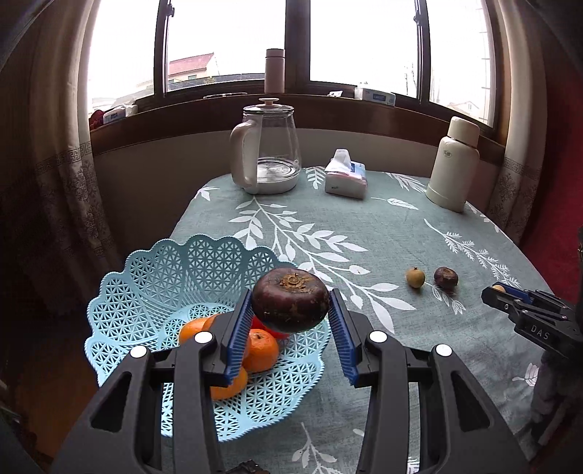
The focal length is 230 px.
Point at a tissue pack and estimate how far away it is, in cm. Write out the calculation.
Location: (345, 175)
Opposite edges: (324, 169), (365, 176)
Size in pixels = √((365 − 324)² + (176 − 169)²) = 42 px
True size ≈ 9.4 cm
Depth = focal length × true size ÷ size in pixels = 230 × 9.4 ÷ 42 = 51.5 cm
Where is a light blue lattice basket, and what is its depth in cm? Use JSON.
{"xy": [167, 285], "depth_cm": 22.6}
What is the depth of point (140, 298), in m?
0.195
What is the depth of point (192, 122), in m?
0.614
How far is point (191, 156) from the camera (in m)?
0.678
